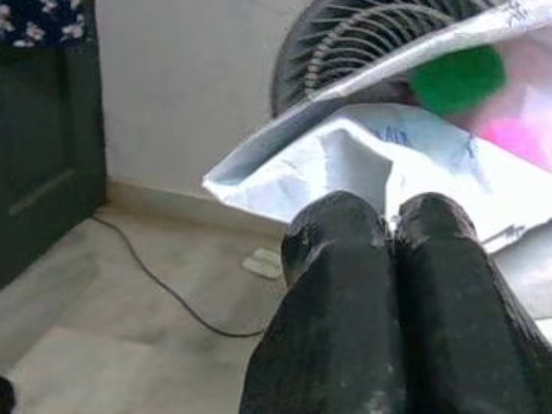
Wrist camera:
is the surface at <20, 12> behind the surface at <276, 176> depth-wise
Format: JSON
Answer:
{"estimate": true}
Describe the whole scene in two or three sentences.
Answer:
Two dark gripper fingers reach up from the bottom of the view toward an open white bag or sheet with green and pink patches. Behind it is a round, dark, ribbed object against a pale wall. A dark cable runs across the light tiled floor from near a dark door-like panel on the left.
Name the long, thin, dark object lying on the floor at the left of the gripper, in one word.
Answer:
Cable
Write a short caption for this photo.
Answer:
Gripper reaching toward a white bag
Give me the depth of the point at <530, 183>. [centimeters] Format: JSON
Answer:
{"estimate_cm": 12.1}
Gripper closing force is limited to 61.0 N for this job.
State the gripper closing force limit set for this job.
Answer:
The gripper closing force is limited to 61.0 N.
